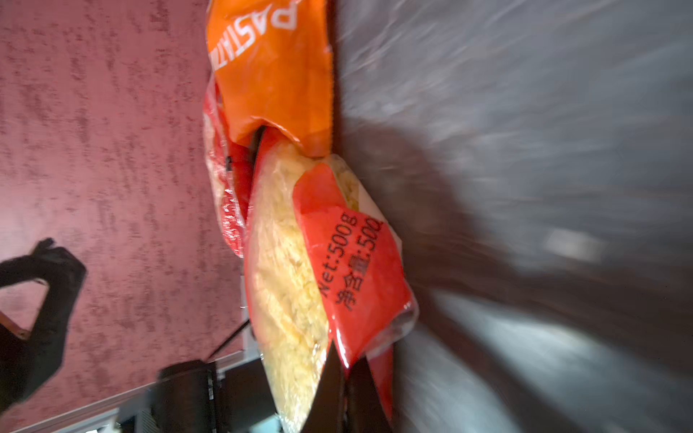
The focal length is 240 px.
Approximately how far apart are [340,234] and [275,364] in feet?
0.295

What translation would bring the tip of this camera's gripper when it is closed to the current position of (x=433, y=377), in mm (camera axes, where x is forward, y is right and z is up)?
(9, 40, -16)

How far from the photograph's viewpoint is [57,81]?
1.163 ft

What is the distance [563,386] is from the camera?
66 millimetres

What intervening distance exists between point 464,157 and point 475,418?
0.289 feet

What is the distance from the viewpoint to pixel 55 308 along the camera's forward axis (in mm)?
108

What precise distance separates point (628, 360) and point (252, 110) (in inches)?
7.34

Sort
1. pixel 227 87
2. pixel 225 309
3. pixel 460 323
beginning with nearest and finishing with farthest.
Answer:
pixel 460 323 < pixel 227 87 < pixel 225 309

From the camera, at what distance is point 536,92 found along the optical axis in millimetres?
66

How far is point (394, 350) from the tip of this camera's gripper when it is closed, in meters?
0.044

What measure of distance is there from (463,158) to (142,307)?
630 mm

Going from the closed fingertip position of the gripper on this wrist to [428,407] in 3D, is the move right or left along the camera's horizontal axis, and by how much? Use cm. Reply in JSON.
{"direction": "right", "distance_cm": 3.9}

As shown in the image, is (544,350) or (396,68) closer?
(544,350)

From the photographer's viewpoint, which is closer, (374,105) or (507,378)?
(507,378)

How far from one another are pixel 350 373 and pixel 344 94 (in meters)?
0.131

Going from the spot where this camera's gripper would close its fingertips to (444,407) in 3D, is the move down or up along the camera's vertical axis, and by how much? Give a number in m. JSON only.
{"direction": "down", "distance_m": 0.026}

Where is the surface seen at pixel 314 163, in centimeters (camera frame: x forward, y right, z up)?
(14.1, -1.6, 2.5)

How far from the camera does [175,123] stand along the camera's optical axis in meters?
0.439

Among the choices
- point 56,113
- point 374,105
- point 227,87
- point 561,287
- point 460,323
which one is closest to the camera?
point 561,287

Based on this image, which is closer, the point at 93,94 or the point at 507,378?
the point at 507,378

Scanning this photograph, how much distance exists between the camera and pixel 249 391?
266mm

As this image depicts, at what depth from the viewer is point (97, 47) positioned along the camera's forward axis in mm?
366

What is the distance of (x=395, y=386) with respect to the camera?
12.6 cm

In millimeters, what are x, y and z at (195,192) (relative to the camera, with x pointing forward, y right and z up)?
(482, -290, 34)

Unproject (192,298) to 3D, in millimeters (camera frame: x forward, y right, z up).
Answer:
(532, -327, -179)

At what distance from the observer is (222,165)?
0.217 m

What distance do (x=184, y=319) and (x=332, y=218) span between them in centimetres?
60.5
